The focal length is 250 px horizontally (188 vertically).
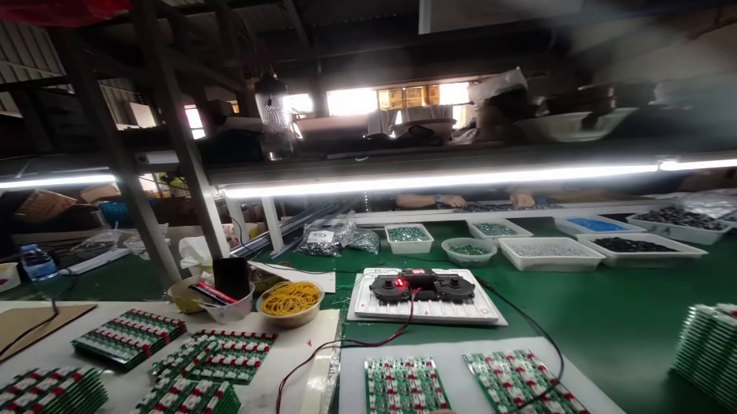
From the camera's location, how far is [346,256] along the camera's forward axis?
2.813 feet

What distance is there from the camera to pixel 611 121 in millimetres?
449

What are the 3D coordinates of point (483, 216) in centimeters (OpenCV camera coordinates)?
(45.9, 4.9, 104.8)

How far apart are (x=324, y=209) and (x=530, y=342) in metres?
0.858

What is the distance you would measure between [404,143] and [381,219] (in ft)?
2.411

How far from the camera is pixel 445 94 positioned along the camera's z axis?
747.2 cm

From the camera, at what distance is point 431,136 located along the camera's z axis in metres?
0.521

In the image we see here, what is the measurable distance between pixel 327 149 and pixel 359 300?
1.489 feet

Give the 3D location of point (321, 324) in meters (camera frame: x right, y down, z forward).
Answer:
(-0.099, 0.322, 0.522)

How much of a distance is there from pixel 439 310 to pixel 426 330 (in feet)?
0.205

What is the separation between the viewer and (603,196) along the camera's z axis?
1424 millimetres

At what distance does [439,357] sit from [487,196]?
1.249 meters

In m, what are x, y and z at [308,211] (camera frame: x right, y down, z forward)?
(-0.279, 0.023, 1.120)

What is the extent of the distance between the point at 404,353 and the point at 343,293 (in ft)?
0.763

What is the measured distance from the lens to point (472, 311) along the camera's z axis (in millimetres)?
533

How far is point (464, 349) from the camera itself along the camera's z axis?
0.440 m

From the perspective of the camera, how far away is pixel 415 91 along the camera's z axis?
7485 millimetres

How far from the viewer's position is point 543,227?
0.961 metres
